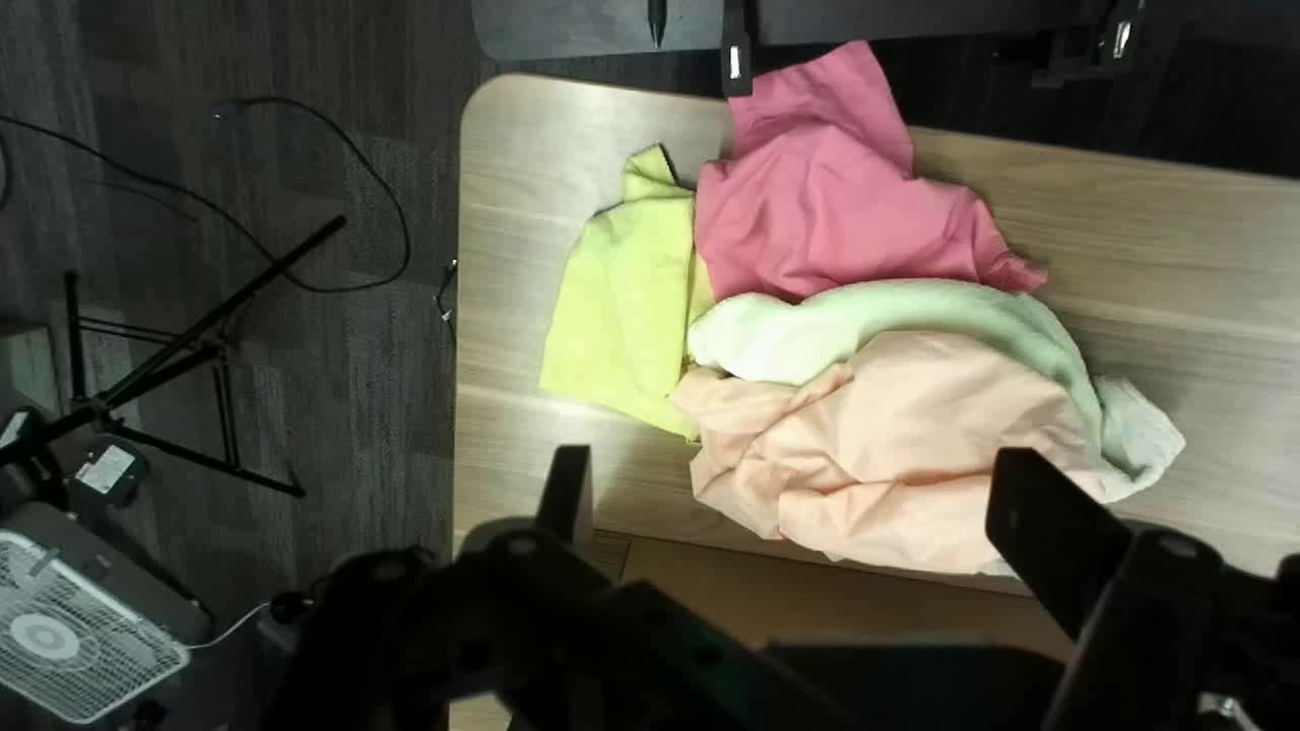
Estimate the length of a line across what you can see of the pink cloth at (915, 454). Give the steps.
Real size ~ 32.0 cm
Endpoints: (696, 496), (1082, 423)
Size in the image = sqrt((1082 - 696)**2 + (496 - 423)**2) = 393 px
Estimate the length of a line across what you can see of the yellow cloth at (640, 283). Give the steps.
Real size ~ 12.7 cm
Endpoints: (567, 264), (713, 302)
Size in the image = sqrt((713 - 567)**2 + (302 - 264)**2) = 151 px
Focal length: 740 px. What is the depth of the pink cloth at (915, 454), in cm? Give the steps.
Distance = focal length * real size / size in the image = 740 * 32.0 / 393 = 60.3 cm
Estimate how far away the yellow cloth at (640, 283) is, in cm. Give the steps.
Distance = focal length * real size / size in the image = 740 * 12.7 / 151 = 62.2 cm
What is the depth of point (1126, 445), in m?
0.563
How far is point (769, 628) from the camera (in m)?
0.632
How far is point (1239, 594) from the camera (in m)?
0.111
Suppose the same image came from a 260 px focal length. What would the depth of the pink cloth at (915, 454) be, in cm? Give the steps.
Distance = focal length * real size / size in the image = 260 * 32.0 / 393 = 21.2 cm
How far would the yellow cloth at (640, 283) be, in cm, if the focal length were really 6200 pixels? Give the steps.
Distance = focal length * real size / size in the image = 6200 * 12.7 / 151 = 521.5 cm
